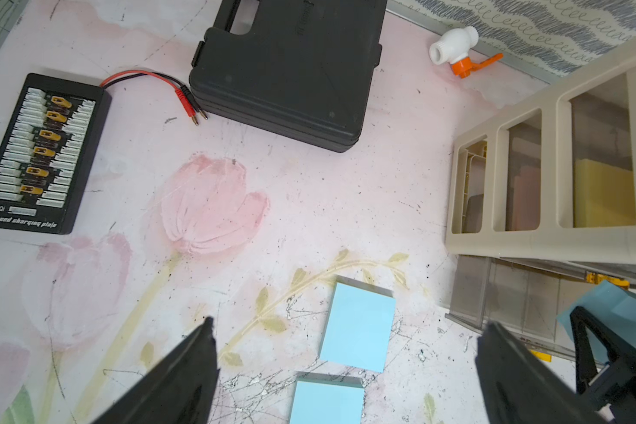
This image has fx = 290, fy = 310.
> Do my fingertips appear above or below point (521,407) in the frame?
Above
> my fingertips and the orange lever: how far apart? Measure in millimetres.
438 millimetres
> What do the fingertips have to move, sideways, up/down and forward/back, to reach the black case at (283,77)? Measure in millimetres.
69 millimetres left, 35 millimetres up and 259 millimetres forward
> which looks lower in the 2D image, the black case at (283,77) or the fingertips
The fingertips
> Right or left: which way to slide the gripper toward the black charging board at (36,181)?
Left
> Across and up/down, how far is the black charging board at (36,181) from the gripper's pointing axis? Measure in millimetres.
296 millimetres left and 41 millimetres down
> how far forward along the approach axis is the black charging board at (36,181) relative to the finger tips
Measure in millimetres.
181 millimetres
